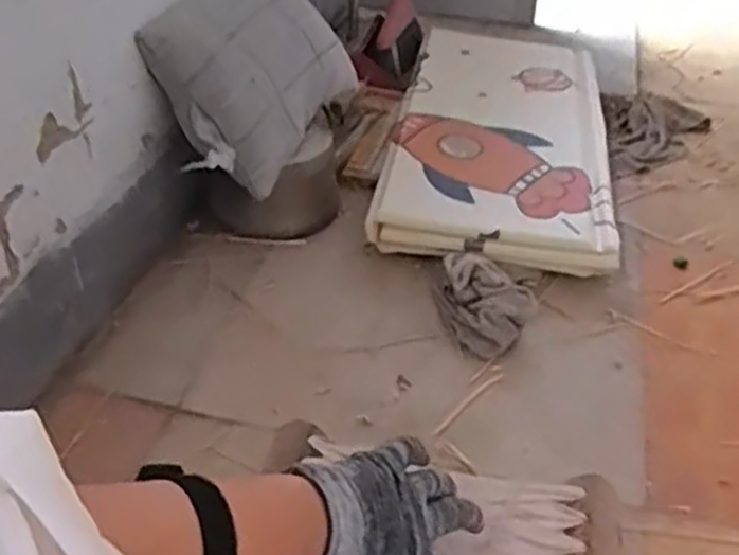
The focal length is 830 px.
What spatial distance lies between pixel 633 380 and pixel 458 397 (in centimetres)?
23.3

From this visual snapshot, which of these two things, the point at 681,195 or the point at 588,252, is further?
the point at 681,195

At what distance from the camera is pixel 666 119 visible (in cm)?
163.6

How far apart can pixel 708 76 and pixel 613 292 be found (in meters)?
0.776

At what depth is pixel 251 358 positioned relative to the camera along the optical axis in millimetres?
1147

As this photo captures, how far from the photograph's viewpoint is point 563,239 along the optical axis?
125.3 cm

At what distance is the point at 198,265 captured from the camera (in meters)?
1.285

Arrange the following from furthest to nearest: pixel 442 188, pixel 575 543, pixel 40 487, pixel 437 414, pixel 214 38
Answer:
pixel 442 188 > pixel 214 38 > pixel 437 414 > pixel 575 543 > pixel 40 487

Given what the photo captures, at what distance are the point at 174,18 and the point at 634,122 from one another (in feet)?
2.997

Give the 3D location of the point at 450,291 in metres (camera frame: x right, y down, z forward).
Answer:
(0.113, 0.020, 1.174)

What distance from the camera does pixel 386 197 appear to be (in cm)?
130.7

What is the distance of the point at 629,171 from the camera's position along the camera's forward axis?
59.33 inches

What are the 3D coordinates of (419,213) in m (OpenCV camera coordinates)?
(0.077, -0.098, 1.283)

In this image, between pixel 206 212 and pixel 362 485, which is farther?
pixel 206 212

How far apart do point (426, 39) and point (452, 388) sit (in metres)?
0.965

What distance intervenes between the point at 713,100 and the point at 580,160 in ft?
1.521

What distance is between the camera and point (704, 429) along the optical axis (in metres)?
1.040

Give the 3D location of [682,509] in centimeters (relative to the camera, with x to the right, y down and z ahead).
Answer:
(35.6, 26.4, 95.2)

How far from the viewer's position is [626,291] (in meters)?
1.251

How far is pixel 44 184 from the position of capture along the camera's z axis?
977 millimetres

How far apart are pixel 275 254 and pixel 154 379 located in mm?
317

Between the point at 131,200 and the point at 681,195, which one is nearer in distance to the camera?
the point at 131,200

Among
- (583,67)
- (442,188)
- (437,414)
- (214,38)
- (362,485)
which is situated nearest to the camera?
(362,485)
